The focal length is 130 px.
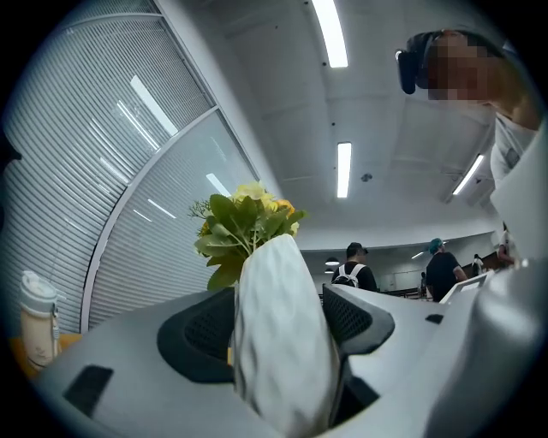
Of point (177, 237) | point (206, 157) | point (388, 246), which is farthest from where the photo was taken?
point (388, 246)

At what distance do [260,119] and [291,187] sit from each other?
1.883 m

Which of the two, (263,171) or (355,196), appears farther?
(355,196)

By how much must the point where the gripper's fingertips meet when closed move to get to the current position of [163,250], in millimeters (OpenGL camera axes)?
(-601, -103, -437)

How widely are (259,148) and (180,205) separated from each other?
60.56 inches

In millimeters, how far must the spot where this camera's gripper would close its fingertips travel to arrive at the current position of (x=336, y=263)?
4884

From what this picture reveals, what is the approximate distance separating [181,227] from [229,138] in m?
0.990

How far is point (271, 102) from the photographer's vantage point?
171.2 centimetres

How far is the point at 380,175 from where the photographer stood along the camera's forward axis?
2.577 m

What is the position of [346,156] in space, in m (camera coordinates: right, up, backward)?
(1.032, 0.949, -1.628)

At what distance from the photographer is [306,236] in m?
3.443

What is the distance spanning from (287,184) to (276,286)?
336.3cm

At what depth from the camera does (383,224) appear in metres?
2.862

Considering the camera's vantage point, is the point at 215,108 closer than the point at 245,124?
Yes

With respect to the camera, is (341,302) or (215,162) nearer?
(341,302)

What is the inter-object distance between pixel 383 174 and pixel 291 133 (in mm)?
2421

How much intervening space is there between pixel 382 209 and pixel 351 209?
0.951 metres

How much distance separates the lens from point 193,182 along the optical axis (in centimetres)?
75.1

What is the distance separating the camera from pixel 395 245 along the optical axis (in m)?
2.529

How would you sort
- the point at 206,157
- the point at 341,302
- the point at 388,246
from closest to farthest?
the point at 341,302 < the point at 206,157 < the point at 388,246

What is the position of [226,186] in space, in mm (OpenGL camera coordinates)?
(-441, 311, -1087)

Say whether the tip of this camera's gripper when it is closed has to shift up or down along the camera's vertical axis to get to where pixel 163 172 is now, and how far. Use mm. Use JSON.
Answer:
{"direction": "up", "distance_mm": 321}

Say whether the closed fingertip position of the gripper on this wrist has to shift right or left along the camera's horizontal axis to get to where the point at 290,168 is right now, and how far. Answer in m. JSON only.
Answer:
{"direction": "right", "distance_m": 0.344}

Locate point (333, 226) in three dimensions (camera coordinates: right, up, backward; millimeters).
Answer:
(1576, -151, -3335)

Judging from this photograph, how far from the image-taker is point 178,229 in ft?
2.115

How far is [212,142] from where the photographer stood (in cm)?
91.1

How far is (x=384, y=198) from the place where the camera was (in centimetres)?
304.5
